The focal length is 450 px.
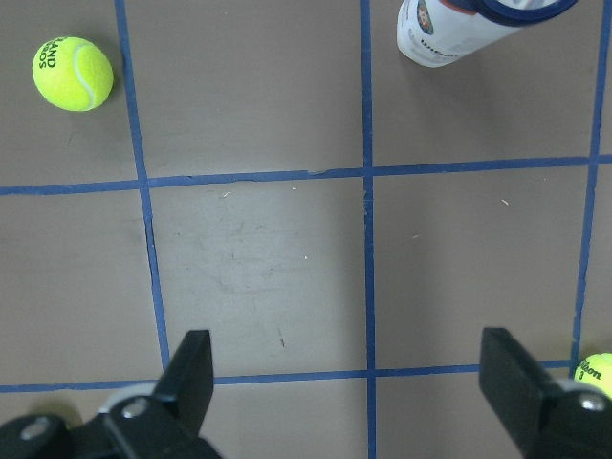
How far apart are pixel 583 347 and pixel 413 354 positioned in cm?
20.0

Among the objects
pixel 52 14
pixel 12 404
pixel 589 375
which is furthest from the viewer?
pixel 12 404

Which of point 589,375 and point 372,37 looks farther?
point 589,375

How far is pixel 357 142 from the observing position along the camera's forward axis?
0.47m

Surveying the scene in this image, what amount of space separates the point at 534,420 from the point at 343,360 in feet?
1.42

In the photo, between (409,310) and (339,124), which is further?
(409,310)

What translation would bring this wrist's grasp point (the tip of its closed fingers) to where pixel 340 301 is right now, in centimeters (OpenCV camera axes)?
(1.9, 4.6, 34.9)

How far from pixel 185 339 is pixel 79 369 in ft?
1.56

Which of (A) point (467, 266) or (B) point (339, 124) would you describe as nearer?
(B) point (339, 124)

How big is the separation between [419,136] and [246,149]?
181 millimetres

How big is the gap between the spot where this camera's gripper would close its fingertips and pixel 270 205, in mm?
334

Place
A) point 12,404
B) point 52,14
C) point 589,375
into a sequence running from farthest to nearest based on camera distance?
1. point 12,404
2. point 589,375
3. point 52,14

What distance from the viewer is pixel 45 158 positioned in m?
0.47

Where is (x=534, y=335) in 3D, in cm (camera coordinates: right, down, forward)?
(25.6, 12.5, 51.9)

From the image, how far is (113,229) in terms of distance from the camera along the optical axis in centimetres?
48.7

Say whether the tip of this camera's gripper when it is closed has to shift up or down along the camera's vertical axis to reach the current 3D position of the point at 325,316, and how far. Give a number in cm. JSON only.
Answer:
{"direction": "down", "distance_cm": 6.4}

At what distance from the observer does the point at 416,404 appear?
1.771 feet

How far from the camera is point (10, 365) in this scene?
0.52 meters

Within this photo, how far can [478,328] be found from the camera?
51.7cm

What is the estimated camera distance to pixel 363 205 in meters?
0.48

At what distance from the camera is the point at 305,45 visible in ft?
1.46

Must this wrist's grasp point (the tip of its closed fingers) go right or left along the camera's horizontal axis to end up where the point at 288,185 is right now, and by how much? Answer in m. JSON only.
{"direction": "left", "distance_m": 0.039}

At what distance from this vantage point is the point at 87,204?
1.575 feet

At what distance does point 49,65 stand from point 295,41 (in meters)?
0.22

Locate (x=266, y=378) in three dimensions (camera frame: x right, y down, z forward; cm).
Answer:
(-5.7, 17.9, 53.0)

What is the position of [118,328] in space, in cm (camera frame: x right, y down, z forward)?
(-22.5, 11.6, 51.4)

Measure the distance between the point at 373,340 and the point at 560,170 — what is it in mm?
277
